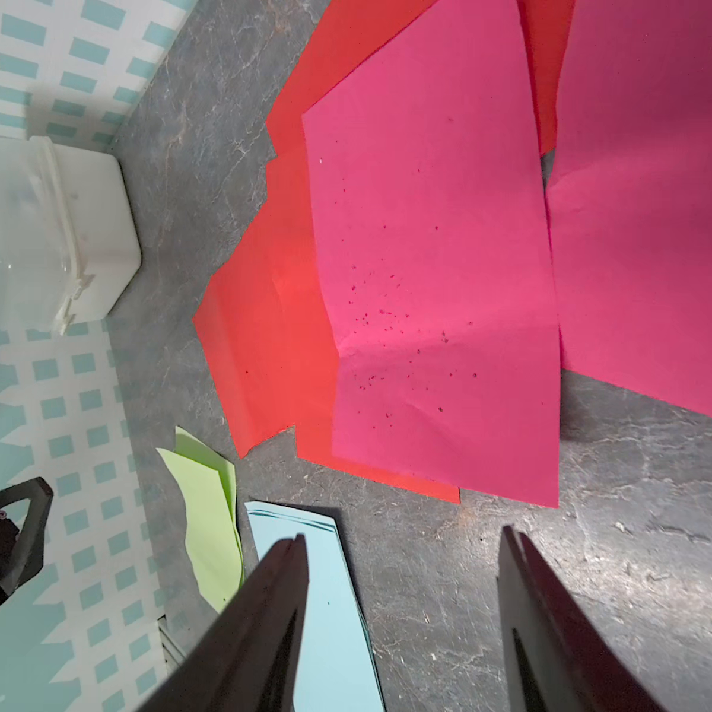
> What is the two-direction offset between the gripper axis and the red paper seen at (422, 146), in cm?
right by 1.2 cm, then up by 8.1 cm
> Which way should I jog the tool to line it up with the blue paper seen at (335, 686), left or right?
left
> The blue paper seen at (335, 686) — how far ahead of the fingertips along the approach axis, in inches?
about 4.7 in
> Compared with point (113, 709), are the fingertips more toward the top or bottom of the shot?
top
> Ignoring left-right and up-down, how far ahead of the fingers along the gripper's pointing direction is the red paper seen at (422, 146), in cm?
about 15.8 cm
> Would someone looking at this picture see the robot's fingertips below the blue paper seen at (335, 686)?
no
